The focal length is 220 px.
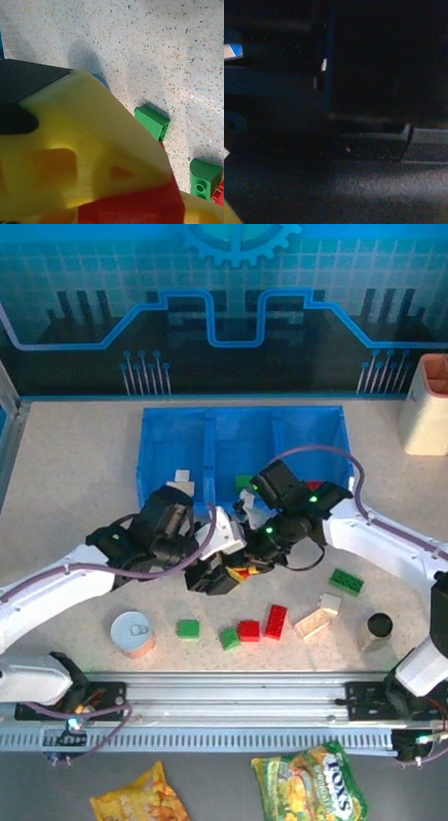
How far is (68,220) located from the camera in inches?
2.75

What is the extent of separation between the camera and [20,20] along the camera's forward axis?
428 millimetres

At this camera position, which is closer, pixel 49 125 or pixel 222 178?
pixel 49 125

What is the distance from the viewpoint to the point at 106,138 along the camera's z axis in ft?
0.16

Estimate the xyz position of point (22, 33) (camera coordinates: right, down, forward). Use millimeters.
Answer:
(-173, -152, 438)

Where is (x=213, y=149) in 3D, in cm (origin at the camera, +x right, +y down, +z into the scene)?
(10.1, 3.7, 21.1)

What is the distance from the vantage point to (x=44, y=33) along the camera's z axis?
378 millimetres

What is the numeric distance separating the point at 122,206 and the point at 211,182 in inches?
6.78

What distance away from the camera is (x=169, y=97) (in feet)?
0.76

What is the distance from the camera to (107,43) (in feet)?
0.90

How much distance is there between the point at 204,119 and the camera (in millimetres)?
208

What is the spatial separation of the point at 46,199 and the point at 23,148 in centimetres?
1.3

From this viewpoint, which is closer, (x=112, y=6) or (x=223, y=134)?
(x=223, y=134)

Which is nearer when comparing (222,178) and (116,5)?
(222,178)

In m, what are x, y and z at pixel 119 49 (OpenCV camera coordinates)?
(0.010, -0.075, 0.262)

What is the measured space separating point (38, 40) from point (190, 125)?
310mm

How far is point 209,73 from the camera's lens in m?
0.19

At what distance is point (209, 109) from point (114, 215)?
7.04 inches

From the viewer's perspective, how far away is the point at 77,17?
30.1cm

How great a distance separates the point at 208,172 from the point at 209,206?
15.0 cm

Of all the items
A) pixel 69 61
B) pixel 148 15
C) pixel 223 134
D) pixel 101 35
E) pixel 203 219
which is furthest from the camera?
pixel 69 61

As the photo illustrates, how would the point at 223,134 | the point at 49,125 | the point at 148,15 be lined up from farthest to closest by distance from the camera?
the point at 148,15 → the point at 223,134 → the point at 49,125
